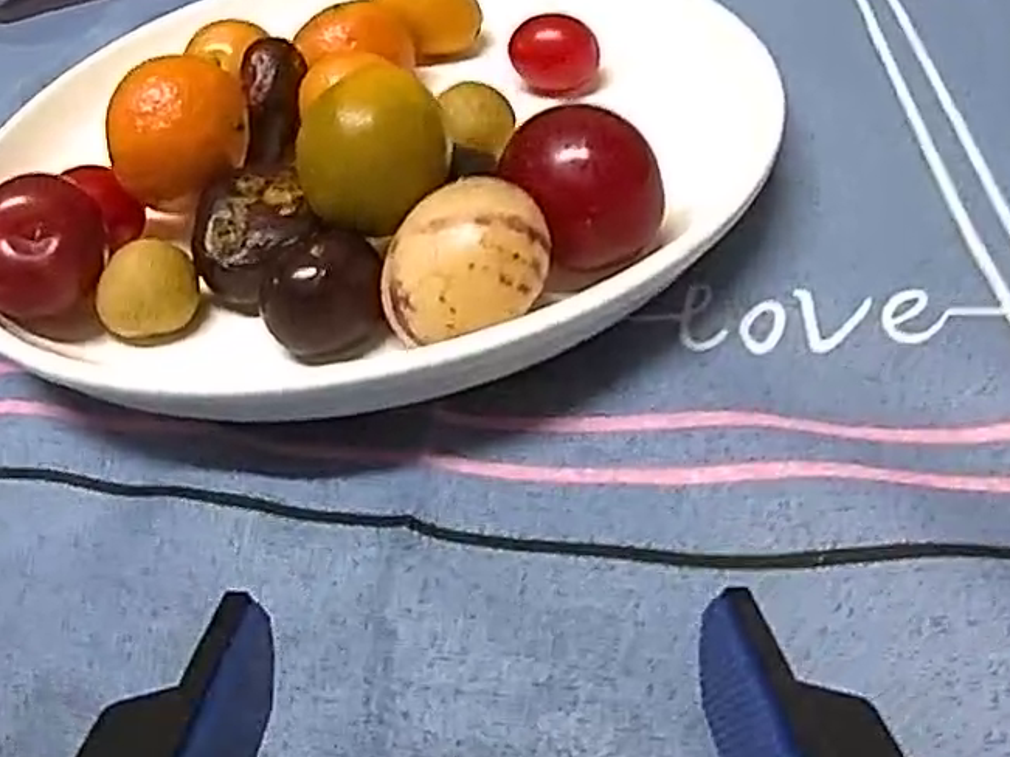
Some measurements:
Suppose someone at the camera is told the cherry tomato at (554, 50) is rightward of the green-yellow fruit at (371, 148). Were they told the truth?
Yes
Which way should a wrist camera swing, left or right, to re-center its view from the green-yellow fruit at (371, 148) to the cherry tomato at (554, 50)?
Right
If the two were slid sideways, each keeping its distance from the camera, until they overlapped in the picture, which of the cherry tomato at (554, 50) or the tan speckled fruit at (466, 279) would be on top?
The tan speckled fruit
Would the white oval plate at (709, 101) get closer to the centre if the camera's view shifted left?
No
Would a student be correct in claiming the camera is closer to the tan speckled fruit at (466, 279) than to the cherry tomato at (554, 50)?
Yes
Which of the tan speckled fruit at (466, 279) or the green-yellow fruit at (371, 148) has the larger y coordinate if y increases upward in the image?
The green-yellow fruit
